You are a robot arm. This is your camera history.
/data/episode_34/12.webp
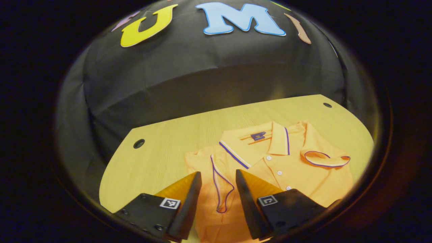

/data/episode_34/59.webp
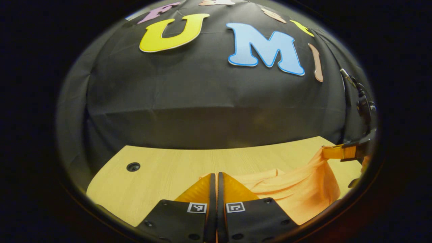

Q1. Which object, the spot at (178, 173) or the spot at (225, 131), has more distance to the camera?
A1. the spot at (225, 131)

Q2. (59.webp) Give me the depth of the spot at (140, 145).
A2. approx. 39.5 cm

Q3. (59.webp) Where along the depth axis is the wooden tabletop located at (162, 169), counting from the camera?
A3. approx. 27.3 cm

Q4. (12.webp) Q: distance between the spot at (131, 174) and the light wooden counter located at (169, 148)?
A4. approx. 14.9 cm

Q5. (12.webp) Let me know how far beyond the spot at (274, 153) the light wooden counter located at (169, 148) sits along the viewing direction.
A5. approx. 8.4 cm

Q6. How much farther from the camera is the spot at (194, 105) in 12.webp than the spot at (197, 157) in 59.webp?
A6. 7.0 cm

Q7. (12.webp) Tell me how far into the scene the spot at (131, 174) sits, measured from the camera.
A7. approx. 19.3 cm

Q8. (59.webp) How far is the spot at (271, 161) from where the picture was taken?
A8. approx. 31.0 cm

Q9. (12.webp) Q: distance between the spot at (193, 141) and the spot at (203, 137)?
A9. approx. 2.8 cm

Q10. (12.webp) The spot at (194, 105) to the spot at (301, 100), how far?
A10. approx. 48.7 cm

